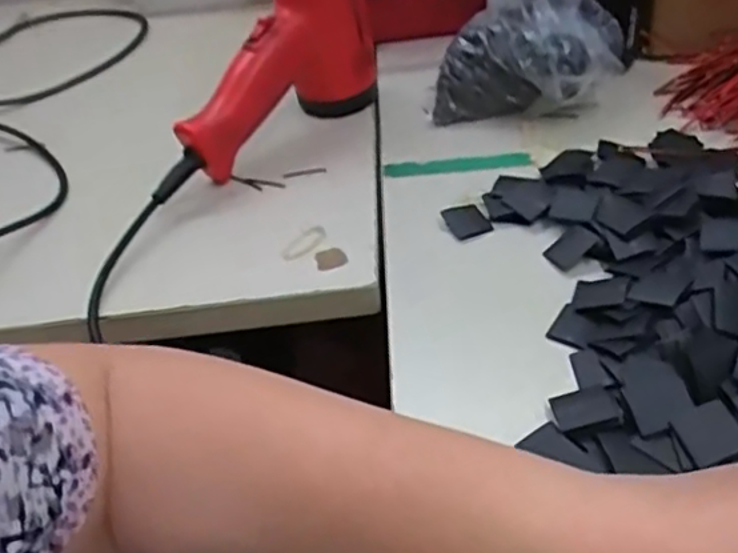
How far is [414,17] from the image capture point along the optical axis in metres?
0.738

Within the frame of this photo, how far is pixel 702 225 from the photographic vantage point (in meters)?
0.450

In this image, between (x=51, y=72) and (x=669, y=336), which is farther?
(x=51, y=72)

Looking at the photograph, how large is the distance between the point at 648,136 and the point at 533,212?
0.128 meters

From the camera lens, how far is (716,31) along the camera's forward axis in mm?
649

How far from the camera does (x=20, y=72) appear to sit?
0.819 m

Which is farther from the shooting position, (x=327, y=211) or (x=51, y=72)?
(x=51, y=72)

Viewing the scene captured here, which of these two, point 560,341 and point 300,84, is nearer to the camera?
point 560,341

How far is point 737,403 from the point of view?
36.0cm

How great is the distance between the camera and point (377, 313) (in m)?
0.502

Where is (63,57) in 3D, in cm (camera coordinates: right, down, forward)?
(-31.0, -22.3, 82.2)

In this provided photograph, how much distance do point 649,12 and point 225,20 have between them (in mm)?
472

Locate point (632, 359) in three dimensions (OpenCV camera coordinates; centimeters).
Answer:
(14.3, 4.5, 40.3)

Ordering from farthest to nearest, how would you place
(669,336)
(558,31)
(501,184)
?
(558,31)
(501,184)
(669,336)

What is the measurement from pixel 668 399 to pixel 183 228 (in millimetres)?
364

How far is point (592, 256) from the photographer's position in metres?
0.483

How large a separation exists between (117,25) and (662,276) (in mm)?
677

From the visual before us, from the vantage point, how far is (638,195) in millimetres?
498

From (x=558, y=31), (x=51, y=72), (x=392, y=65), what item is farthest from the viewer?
(x=51, y=72)

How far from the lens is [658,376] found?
387 mm

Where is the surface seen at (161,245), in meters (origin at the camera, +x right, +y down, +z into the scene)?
(-0.147, -0.022, 0.565)

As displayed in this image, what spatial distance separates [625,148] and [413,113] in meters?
0.194

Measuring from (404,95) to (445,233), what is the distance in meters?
0.219
